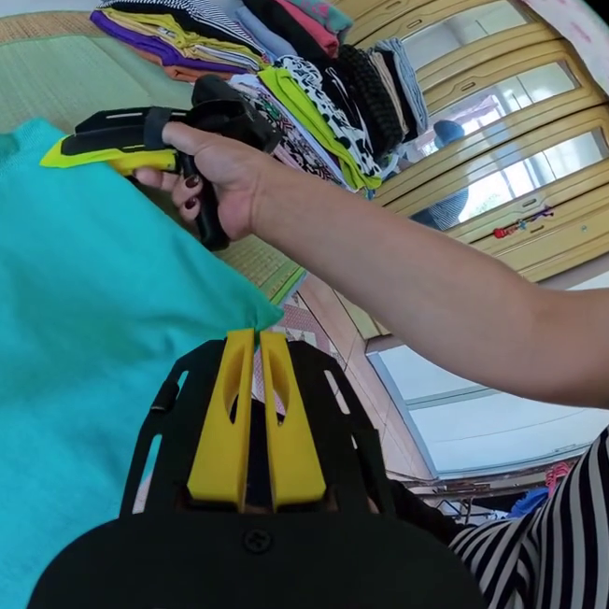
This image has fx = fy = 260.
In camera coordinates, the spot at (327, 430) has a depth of 0.076 m.
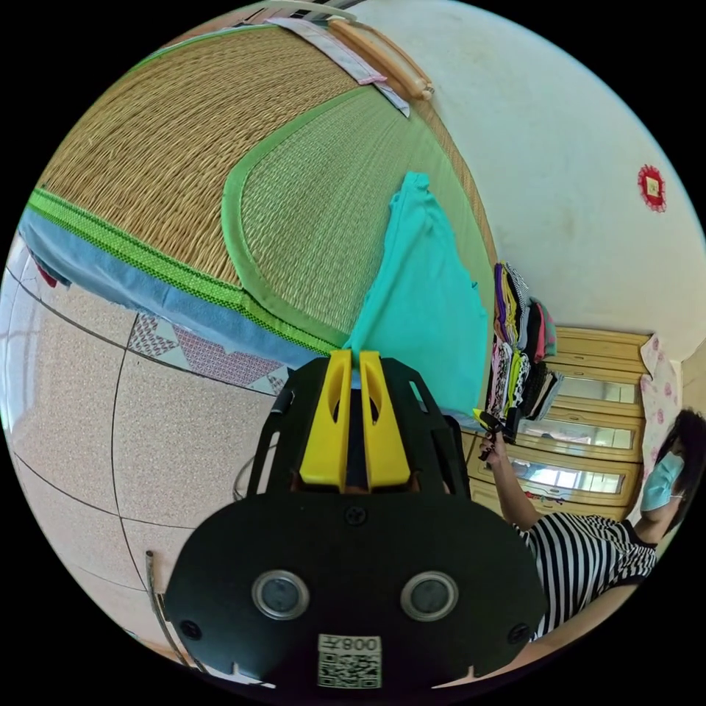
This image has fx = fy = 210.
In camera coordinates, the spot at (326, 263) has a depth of 0.203 m.
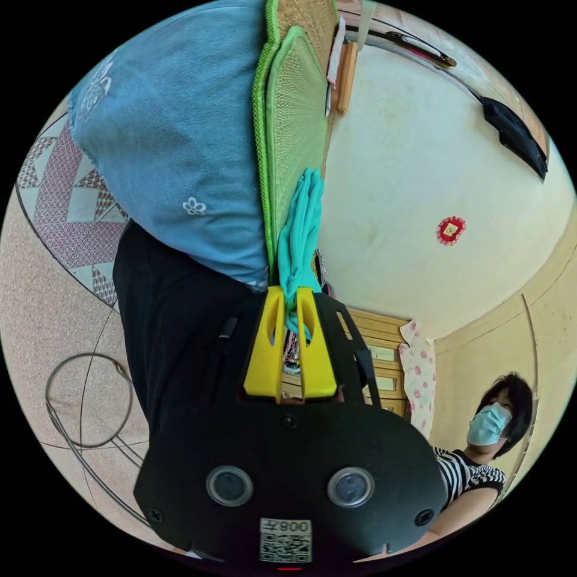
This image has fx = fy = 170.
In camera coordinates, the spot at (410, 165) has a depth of 0.752 m.
